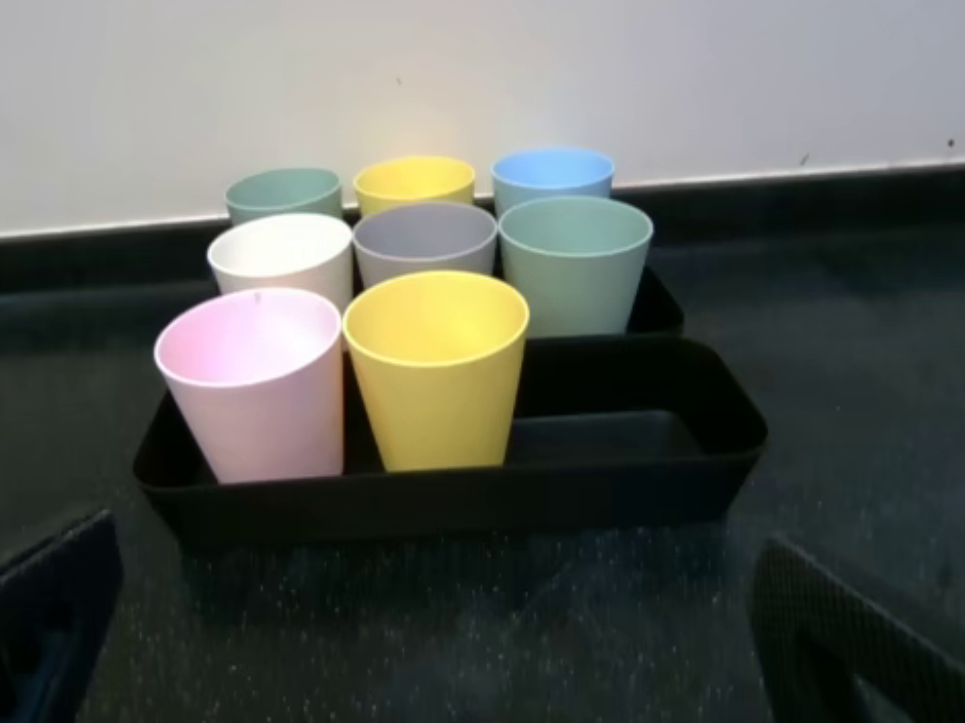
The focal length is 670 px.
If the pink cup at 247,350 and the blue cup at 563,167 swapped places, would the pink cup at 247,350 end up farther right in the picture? Yes
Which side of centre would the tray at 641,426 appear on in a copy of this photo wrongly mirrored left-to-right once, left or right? Left
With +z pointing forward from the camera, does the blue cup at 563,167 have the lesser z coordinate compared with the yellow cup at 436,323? No
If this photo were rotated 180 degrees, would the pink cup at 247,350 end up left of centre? No
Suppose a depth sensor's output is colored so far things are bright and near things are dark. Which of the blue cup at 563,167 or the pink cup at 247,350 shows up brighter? The blue cup
